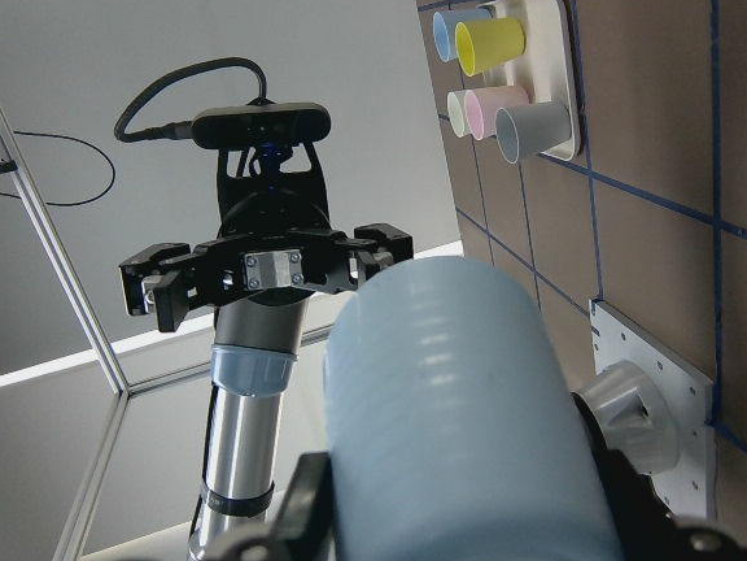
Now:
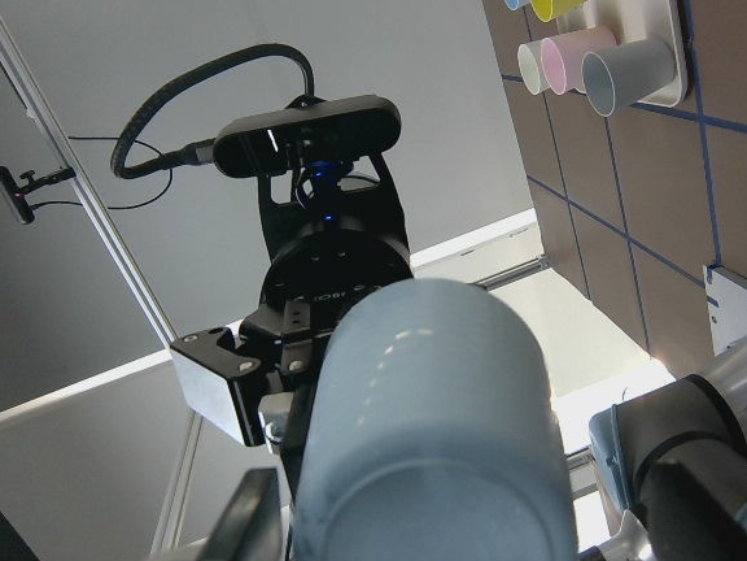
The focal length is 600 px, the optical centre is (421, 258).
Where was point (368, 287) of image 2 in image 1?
moved
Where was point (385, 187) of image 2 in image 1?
moved
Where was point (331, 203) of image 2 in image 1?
moved
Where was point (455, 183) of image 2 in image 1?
[394, 209]
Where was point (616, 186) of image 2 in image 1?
[527, 224]
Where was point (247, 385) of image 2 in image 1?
moved
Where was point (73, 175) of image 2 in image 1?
[14, 169]
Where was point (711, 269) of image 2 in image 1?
[594, 302]
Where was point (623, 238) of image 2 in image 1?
[530, 271]
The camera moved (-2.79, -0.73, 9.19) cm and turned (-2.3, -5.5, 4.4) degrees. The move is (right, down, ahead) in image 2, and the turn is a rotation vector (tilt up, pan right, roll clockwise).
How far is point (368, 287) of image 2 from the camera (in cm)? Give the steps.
In image 1: it moved, so can't triangulate
Depth by eye ≈ 26.9 cm
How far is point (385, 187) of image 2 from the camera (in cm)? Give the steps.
In image 1: it moved, so can't triangulate
Depth by eye ≈ 29.6 cm
